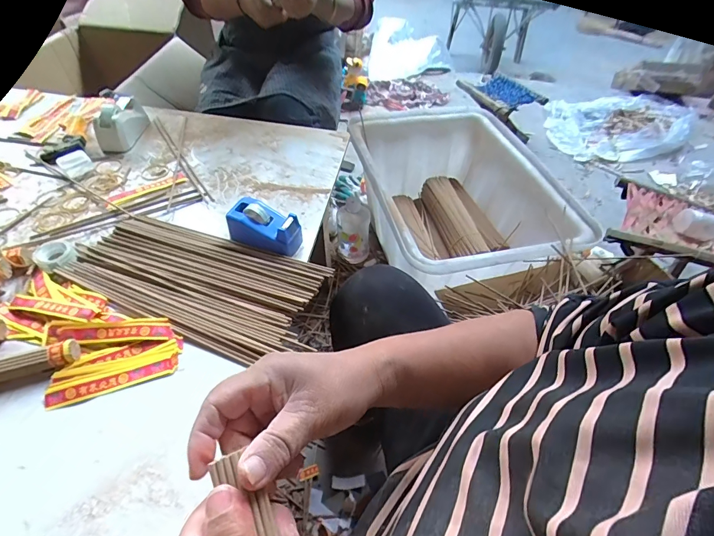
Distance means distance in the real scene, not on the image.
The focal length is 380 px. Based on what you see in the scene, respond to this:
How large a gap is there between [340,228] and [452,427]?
828 mm

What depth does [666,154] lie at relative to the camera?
1.504m

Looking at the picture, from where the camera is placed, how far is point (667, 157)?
149.8 cm

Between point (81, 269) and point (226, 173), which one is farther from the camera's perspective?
point (226, 173)

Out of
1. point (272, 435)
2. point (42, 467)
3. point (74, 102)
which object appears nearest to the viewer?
point (272, 435)

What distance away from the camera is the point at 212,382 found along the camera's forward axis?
1.377ft

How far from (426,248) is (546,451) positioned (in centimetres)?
85.3

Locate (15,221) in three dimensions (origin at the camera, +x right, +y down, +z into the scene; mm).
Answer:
(-516, -70, 571)

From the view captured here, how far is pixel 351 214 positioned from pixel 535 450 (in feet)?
3.013

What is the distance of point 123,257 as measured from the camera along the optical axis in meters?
0.519

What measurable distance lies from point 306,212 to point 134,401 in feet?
1.141

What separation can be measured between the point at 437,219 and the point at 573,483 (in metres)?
0.945

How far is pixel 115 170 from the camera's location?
0.666 metres

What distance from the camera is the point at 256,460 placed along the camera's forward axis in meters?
0.193

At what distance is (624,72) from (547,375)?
246.8 centimetres

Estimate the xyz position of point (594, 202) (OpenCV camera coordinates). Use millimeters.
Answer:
(820, -225, 1308)

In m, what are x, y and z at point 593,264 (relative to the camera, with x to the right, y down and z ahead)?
(0.508, -0.008, 0.812)

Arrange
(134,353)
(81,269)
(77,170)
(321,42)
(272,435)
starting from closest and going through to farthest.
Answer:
1. (272,435)
2. (134,353)
3. (81,269)
4. (77,170)
5. (321,42)

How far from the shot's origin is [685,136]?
154.7cm

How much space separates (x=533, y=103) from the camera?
1.398 meters

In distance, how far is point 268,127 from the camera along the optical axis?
770 millimetres

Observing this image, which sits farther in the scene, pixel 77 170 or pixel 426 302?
pixel 77 170

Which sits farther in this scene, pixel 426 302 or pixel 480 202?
pixel 480 202
